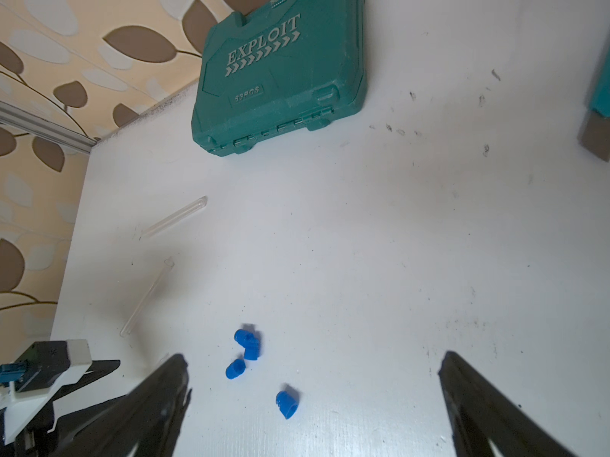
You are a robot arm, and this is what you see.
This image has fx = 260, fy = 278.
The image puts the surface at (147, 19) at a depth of 41.2cm.
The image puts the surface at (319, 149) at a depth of 31.4cm.
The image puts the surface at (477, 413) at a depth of 7.6cm.
